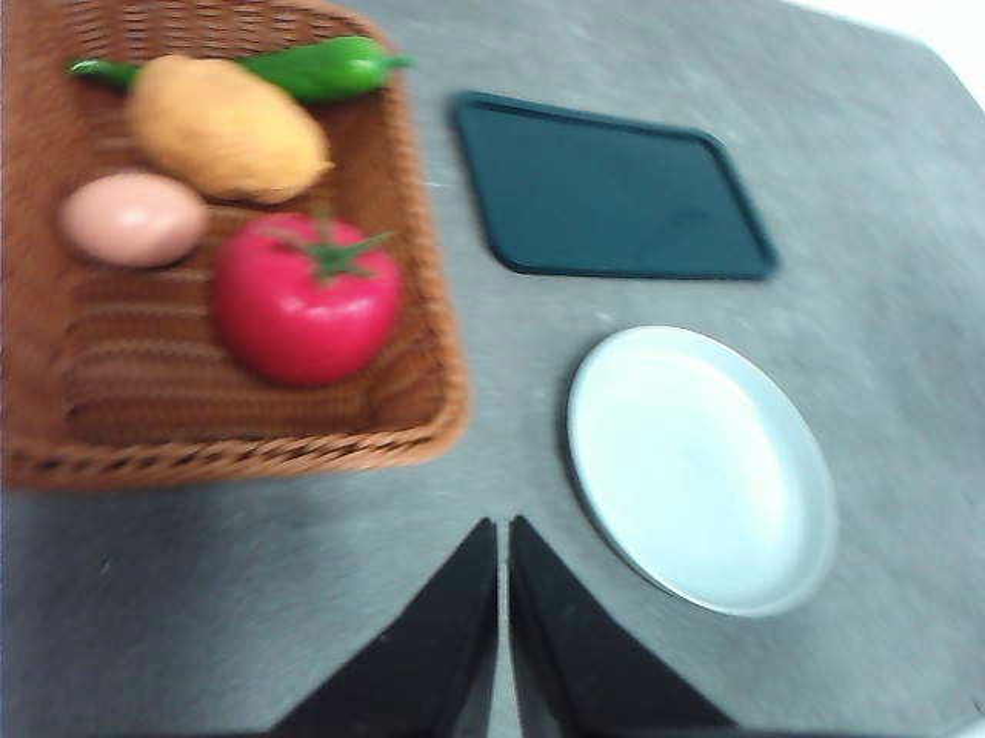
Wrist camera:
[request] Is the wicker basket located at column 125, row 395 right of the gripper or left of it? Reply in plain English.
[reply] Left, no doubt.
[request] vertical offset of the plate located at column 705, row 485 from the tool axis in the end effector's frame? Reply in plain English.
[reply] In gripper coordinates, the vertical correction needed to align with the plate located at column 705, row 485 is 14.8 cm down.
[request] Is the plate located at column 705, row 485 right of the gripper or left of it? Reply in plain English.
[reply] Right, no doubt.
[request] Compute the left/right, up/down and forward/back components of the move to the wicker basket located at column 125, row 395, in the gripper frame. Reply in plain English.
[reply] You'd move 17.1 cm to the left, 5.0 cm down and 18.6 cm forward.
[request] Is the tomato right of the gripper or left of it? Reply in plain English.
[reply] Left, no doubt.
